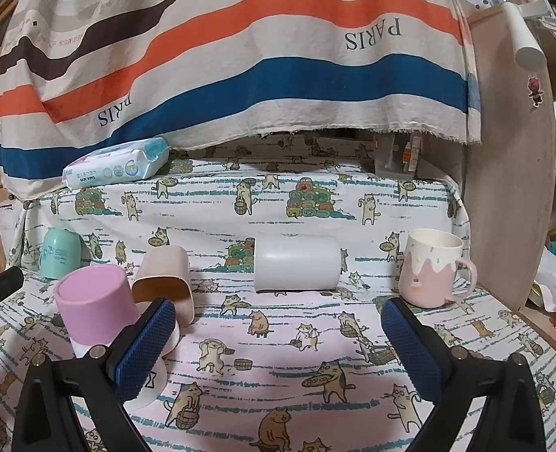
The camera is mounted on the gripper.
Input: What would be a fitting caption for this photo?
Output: Cups and a mug sit on a cloth printed with cartoon animals, in front of a striped fabric.
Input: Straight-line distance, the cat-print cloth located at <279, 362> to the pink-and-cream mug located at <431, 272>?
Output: About 0.207 m.
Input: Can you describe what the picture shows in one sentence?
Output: Two dark gripper fingers with blue pads reach toward a patterned cloth where several cups, some lying on their sides, and a mug with a drip-like design are set out, with a striped cloth hanging behind.
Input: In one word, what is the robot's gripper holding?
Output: Nothing
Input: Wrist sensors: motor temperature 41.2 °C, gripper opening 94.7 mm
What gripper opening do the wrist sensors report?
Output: 94.7 mm
